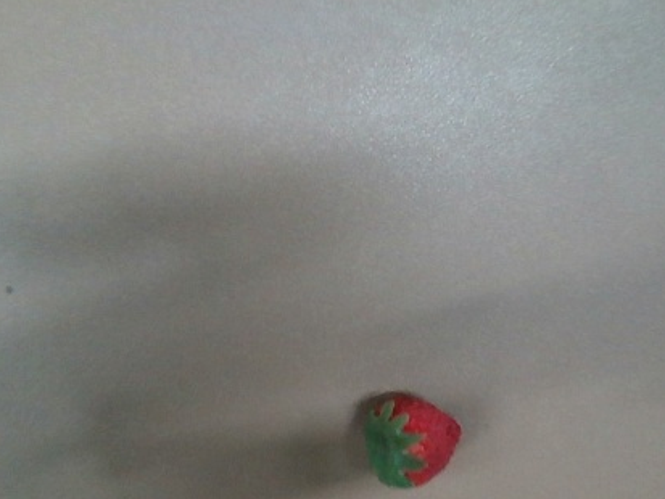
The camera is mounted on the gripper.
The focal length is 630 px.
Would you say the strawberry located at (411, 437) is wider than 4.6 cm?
no
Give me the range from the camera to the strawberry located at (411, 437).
~8.3 in
